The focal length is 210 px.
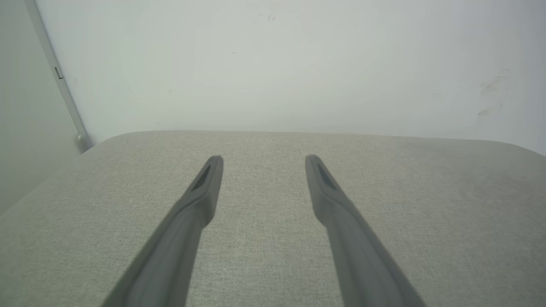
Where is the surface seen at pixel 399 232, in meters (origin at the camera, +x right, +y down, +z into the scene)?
(0.158, 0.107, 0.251)

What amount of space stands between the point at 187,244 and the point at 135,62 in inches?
28.97

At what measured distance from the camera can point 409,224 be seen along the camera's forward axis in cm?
26.2

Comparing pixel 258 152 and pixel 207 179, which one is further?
pixel 258 152

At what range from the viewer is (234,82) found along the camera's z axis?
65.2 centimetres

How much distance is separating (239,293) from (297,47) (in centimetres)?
59.7

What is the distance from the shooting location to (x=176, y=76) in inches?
25.44

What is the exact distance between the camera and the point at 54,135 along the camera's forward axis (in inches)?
24.82

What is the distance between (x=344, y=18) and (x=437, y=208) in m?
0.520

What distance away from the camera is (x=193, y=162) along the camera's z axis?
1.225 ft

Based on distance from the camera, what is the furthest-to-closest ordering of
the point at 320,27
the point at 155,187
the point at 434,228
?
1. the point at 320,27
2. the point at 155,187
3. the point at 434,228

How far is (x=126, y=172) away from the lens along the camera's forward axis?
0.347 meters

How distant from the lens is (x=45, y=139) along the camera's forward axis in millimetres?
597

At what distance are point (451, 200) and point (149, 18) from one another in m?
0.791

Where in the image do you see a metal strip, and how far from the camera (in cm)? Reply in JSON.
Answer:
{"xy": [64, 91], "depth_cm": 65.3}

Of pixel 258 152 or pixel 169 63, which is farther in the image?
pixel 169 63

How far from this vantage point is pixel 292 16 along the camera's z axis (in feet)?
1.850

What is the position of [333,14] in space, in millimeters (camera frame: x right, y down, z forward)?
(170, -357, 560)
